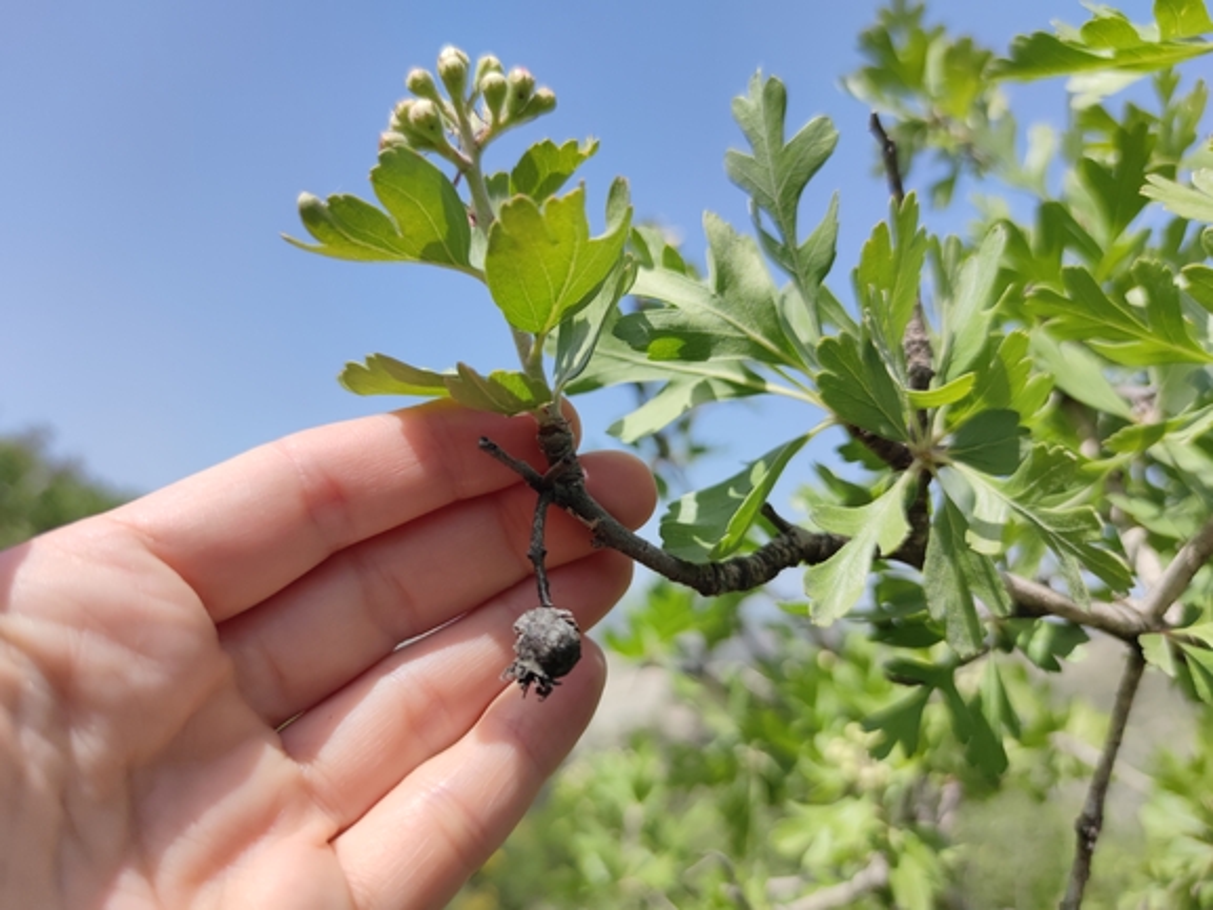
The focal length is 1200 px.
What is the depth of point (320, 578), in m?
0.27
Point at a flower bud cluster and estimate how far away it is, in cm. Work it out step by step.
Pixel: (463, 101)
Edge pixels: (389, 120), (549, 89)
Apparent size = √((549 - 389)² + (120 - 89)²) = 163 px
True size ≈ 2.6 cm
Distance from the camera = focal length · true size / apparent size = 1200 · 2.6 / 163 = 19.1 cm
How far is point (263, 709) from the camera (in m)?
0.27
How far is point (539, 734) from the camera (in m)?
0.26
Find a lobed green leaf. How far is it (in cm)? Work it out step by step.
Pixel: (402, 223)
Edge pixels: (286, 238), (465, 215)
Apparent size = √((465 - 286)² + (238 - 215)²) = 180 px
True size ≈ 2.7 cm
Distance from the camera = focal length · true size / apparent size = 1200 · 2.7 / 180 = 18.0 cm
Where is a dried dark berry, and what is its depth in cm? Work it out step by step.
Pixel: (543, 650)
Edge pixels: (524, 696), (558, 610)
Apparent size = √((558 - 524)² + (696 - 610)²) = 92 px
True size ≈ 1.5 cm
Distance from the camera = focal length · true size / apparent size = 1200 · 1.5 / 92 = 19.6 cm
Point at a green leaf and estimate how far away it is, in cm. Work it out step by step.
Pixel: (785, 181)
Edge pixels: (757, 74), (818, 333)
Apparent size = √((818 - 757)² + (333 - 74)²) = 266 px
True size ≈ 4.5 cm
Distance from the camera = focal length · true size / apparent size = 1200 · 4.5 / 266 = 20.3 cm
